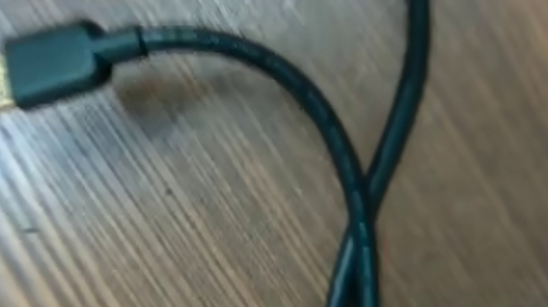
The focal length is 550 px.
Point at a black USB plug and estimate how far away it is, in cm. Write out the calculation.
Position in the image: (55, 61)
Edge pixels: (38, 32), (57, 99)
Span in the image = sqrt((57 - 38)^2 + (99 - 32)^2) = 70 px
Real span ≈ 1.4 cm
Distance = focal length * real span / span in the image = 550 * 1.4 / 70 = 11.0 cm
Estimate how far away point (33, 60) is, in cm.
10.9
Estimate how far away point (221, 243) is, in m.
0.143
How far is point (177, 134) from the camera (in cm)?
14.1
